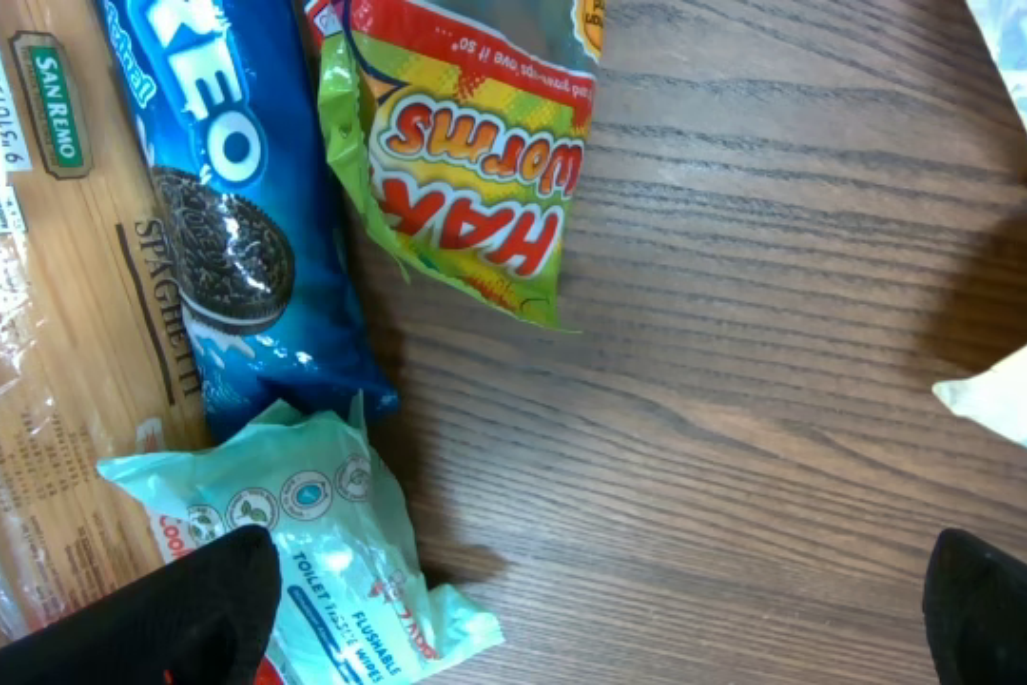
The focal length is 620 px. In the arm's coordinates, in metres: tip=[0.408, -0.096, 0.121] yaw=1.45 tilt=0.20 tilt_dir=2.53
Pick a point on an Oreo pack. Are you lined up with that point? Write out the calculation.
Oreo pack: pixel (208, 54)
Spot straight below the gripper: (557, 339)
Offset right in the picture ≈ -0.089 m
Offset up in the picture ≈ 0.085 m
Picture right, in the arm's axes = (cos(yaw), sin(yaw)) = (cos(1.45), sin(1.45)) = (0.121, 0.993)
Picture up, in the arm's axes = (-sin(yaw), cos(yaw)) = (-0.993, 0.121)
Move = offset right × picture right + offset up × picture up = -0.089 × (0.121, 0.993) + 0.085 × (-0.993, 0.121) = (-0.095, -0.078) m
Target = tip + move = (0.408, -0.096) + (-0.095, -0.078) = (0.313, -0.174) m
Length of the move = √((-0.095)² + (-0.078)²) = 0.123 m
Lined up (within 0.02 m)? 0.123 ≥ 0.02, so no
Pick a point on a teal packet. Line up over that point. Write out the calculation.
Teal packet: pixel (297, 478)
Spot straight below the gripper: (557, 339)
Offset right in the picture ≈ -0.077 m
Offset up in the picture ≈ -0.029 m
Picture right, in the arm's axes = (cos(yaw), sin(yaw)) = (cos(1.45), sin(1.45)) = (0.121, 0.993)
Picture up, in the arm's axes = (-sin(yaw), cos(yaw)) = (-0.993, 0.121)
Move = offset right × picture right + offset up × picture up = -0.077 × (0.121, 0.993) + (-0.029) × (-0.993, 0.121) = (0.019, -0.080) m
Target = tip + move = (0.408, -0.096) + (0.019, -0.080) = (0.427, -0.176) m
Length of the move = √(0.019² + (-0.080)²) = 0.082 m
Lined up before the move (within 0.02 m)? 0.082 ≥ 0.02, so no
